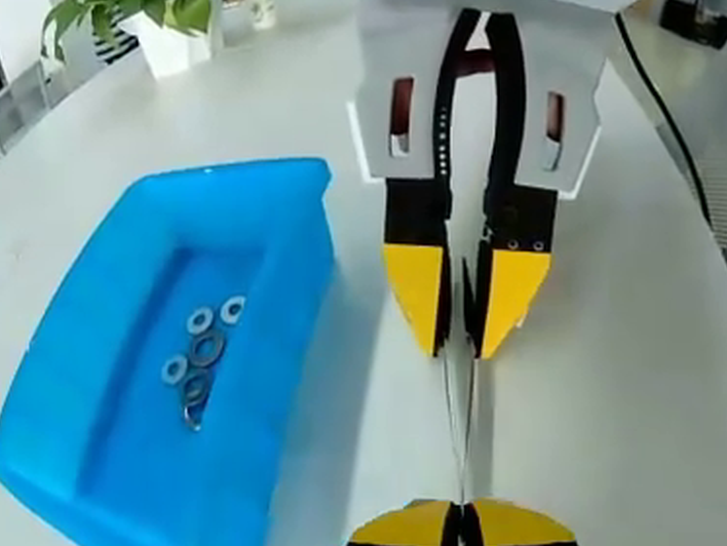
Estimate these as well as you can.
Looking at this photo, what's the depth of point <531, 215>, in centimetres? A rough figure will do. It's 13 cm away.
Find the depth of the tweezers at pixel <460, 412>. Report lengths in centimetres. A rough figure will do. Depth: 14 cm.
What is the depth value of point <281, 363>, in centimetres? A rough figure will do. It's roughly 15 cm from the lens.
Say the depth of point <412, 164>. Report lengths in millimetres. Roughly 130 mm.
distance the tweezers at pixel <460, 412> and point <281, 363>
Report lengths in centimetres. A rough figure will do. Best guess: 7 cm.
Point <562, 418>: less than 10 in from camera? yes
